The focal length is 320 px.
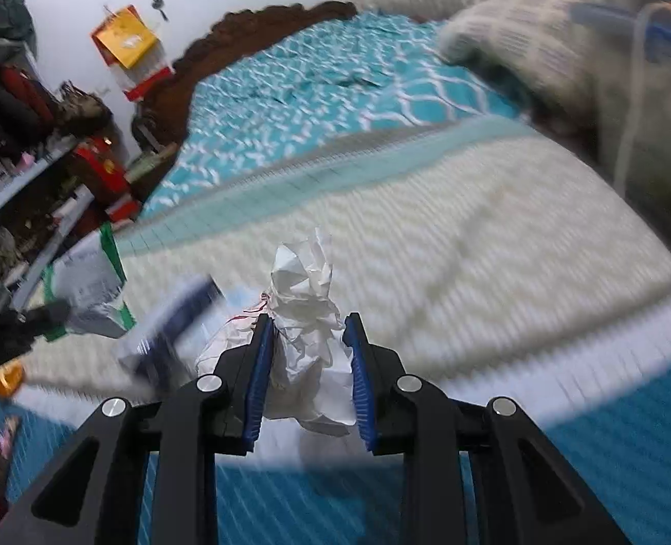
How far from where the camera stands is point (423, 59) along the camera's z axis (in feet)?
2.263

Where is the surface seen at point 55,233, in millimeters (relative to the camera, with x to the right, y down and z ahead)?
(-1403, -172, 1132)

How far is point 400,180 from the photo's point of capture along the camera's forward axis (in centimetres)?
39.6

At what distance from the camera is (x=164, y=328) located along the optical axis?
250 mm

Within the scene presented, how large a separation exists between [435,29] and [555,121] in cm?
107.9

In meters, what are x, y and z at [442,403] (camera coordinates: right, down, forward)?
(0.027, 0.033, 0.072)

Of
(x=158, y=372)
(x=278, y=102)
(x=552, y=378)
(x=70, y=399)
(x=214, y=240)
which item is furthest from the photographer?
(x=278, y=102)

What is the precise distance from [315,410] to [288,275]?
52 mm

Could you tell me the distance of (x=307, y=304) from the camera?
11.5cm

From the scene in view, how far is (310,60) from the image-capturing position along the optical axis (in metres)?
1.528

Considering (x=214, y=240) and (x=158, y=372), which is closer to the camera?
(x=158, y=372)

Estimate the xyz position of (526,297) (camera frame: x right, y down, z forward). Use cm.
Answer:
(14.6, 2.1, 21.0)

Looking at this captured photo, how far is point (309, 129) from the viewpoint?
71.0 cm

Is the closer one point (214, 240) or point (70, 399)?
point (70, 399)

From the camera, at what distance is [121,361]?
230mm

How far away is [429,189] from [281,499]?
0.336 m

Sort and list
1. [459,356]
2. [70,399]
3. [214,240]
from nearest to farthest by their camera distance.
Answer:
[459,356]
[70,399]
[214,240]

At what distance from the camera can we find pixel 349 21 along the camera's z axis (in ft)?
5.640

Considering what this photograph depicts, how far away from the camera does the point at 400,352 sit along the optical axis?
0.715 feet

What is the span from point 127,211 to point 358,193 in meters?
1.922

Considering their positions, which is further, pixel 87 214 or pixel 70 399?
pixel 87 214

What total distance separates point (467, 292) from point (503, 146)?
0.780 ft

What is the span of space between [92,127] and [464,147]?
2.248 m
